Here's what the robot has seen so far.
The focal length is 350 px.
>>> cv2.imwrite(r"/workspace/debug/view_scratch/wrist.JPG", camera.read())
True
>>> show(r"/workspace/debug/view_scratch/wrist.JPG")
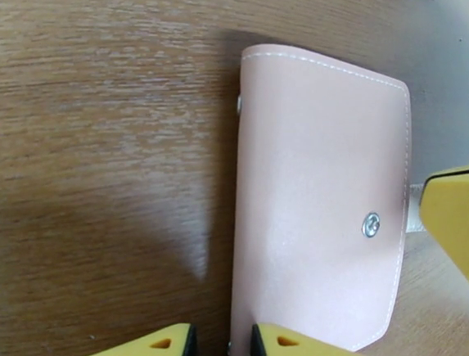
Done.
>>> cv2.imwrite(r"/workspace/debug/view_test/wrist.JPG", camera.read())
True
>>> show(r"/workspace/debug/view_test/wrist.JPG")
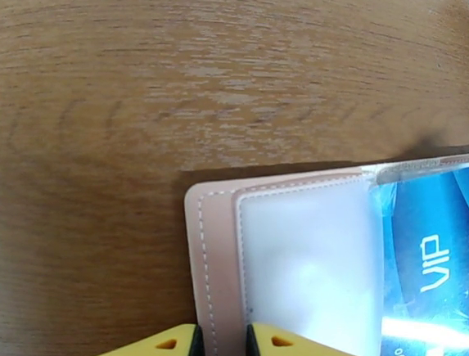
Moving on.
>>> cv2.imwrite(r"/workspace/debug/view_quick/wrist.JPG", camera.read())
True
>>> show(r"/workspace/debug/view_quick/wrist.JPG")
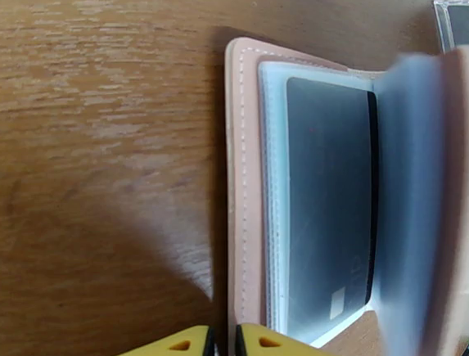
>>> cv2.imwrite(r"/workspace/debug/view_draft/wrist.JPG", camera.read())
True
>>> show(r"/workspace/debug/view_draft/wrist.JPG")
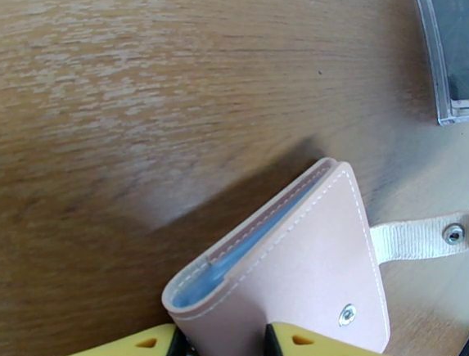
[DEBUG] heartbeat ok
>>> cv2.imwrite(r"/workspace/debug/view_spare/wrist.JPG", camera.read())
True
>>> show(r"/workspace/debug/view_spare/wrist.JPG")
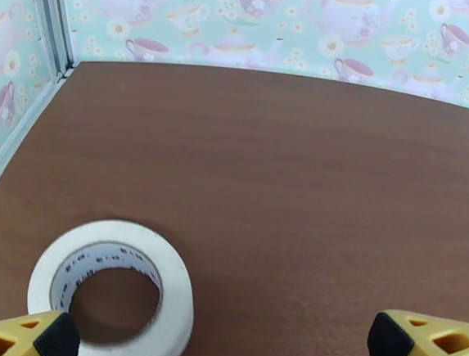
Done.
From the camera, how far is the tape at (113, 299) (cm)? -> 23.2 cm
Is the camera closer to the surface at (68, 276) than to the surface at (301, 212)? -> yes
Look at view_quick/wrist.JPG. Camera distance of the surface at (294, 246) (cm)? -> 9.6 cm
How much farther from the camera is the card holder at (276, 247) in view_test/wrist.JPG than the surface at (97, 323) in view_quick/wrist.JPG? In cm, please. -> 2.2 cm
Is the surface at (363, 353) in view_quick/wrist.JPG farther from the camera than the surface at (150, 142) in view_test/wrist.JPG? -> yes
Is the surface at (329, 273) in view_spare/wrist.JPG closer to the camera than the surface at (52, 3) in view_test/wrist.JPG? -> no
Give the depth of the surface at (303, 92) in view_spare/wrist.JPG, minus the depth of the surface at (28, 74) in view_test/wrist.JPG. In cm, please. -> 33.6 cm
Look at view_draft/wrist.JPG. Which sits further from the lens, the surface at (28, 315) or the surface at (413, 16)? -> the surface at (413, 16)
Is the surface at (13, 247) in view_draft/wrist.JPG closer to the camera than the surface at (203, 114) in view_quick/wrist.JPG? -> yes
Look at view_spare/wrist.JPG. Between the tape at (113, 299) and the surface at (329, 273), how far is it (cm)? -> 16.6 cm
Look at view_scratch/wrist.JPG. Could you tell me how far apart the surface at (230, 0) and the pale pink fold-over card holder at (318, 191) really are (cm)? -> 6.4 cm
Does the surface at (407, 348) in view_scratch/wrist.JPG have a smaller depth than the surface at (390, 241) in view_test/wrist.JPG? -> no
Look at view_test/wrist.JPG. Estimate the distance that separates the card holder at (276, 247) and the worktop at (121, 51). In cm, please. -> 6.8 cm
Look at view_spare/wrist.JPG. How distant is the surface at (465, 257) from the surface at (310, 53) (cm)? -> 32.7 cm
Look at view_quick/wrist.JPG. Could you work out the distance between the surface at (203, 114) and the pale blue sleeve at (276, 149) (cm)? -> 2.1 cm
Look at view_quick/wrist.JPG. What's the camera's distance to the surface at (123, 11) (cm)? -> 7.0 cm
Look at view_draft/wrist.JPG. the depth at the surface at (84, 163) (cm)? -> 7.4 cm
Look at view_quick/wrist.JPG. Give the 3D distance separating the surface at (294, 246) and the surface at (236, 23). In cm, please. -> 6.4 cm
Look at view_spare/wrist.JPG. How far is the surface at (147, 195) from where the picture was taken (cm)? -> 29.3 cm
